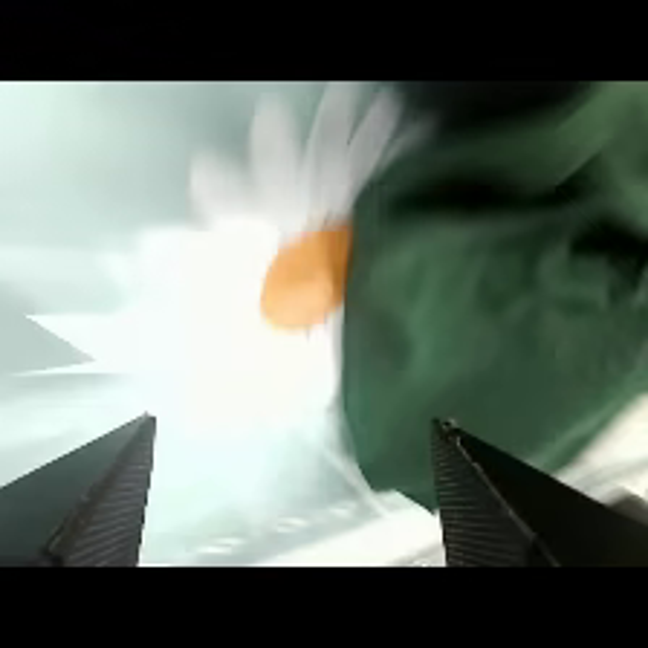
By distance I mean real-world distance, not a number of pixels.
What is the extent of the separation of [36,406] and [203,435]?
60 mm

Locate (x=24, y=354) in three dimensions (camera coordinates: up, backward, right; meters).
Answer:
(-0.004, -0.154, -0.062)

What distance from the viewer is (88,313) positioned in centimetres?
15.9

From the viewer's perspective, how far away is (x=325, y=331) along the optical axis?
0.222 m

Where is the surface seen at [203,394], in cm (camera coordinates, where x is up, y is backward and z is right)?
(-1.7, -20.1, -2.8)

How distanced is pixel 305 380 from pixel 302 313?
1.18 inches

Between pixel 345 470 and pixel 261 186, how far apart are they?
0.150 meters

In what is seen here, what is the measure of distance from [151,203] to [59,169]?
0.076 ft

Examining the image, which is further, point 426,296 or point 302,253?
point 426,296

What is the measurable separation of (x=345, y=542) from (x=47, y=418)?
198 millimetres

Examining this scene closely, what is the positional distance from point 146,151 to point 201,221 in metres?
0.024

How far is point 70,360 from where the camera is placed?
163 millimetres

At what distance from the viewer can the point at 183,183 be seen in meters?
0.157

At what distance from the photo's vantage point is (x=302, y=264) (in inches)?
7.75

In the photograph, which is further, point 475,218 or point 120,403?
point 475,218

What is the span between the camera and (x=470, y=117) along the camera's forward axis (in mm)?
210

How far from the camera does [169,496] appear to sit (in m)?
0.219

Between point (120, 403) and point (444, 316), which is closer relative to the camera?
point (120, 403)

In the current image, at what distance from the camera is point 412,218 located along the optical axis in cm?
21.8

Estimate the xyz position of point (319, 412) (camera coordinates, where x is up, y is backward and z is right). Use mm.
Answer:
(-27, -248, 6)

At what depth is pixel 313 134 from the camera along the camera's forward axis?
0.575ft
